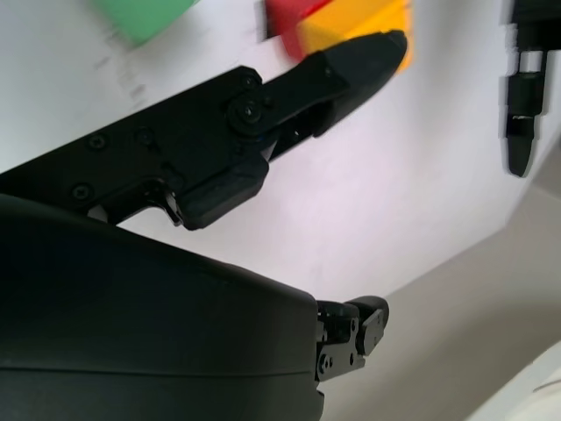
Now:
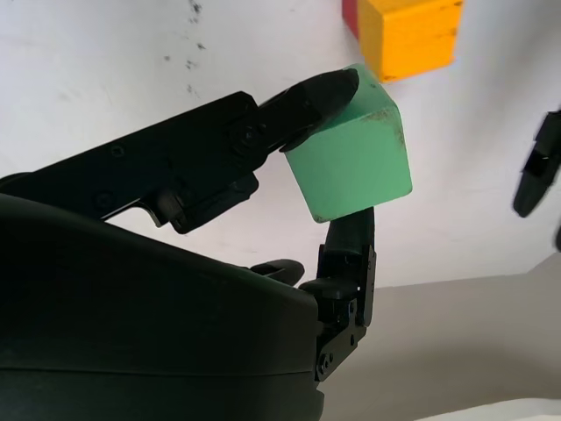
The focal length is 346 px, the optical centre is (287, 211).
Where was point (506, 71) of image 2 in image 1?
[436, 55]
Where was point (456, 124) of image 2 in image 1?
[409, 116]
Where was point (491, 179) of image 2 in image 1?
[451, 154]
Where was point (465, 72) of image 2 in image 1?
[403, 67]
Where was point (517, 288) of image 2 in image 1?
[500, 241]
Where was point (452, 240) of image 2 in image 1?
[435, 221]
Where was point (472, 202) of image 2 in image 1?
[441, 180]
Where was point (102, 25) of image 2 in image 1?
[42, 140]
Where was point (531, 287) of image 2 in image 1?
[510, 235]
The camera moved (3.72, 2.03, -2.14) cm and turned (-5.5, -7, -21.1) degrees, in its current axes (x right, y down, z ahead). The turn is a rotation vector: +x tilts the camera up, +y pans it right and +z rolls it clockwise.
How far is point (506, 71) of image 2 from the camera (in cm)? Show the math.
Match in image 1: (436, 55)
Lens distortion: small
Without the rotation = (436, 55) rotated by (5.5, 7, 21.1) degrees = (556, 82)
Parallax in x = 556 - 506 = 50 px
Pixels from centre = 556 - 287 = 269 px
Depth = (focal length * move right - pixels from centre * move ahead) / parallax = (346 * 3.72 - 269 * (-2.14)) / 50 = (1287.12 - (-575.66)) / 50 = 1862.78 / 50 = 37.3 cm
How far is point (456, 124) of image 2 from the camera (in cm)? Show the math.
Match in image 1: (409, 116)
Lens distortion: small
Without the rotation = (409, 116) rotated by (5.5, 7, 21.1) degrees = (497, 137)
Parallax in x = 497 - 456 = 41 px
Pixels from centre = 497 - 287 = 210 px
Depth = (focal length * move right - pixels from centre * move ahead) / parallax = (346 * 3.72 - 210 * (-2.14)) / 41 = (1287.12 - (-449.4)) / 41 = 1736.52 / 41 = 42.4 cm
